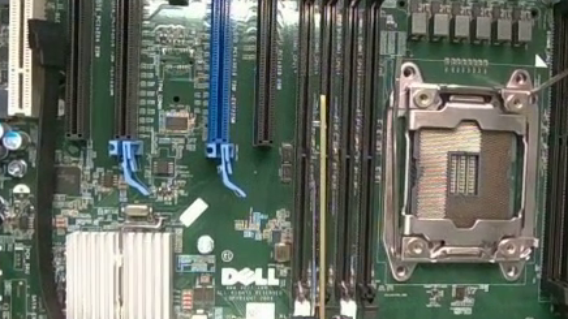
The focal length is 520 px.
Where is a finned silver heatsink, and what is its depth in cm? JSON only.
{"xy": [117, 280], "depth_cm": 22.3}
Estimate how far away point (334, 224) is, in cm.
23.8
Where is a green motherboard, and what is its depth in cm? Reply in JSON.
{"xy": [275, 248], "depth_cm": 23.9}
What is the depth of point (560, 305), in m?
0.246
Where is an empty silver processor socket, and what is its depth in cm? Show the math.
Location: (463, 171)
Opposite edges: (461, 86), (461, 262)
Apparent size = 262 - 86 = 176 px
Real size: about 8.4 cm
Depth = focal length * real size / apparent size = 520 * 8.4 / 176 = 24.8 cm
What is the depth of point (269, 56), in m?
0.230
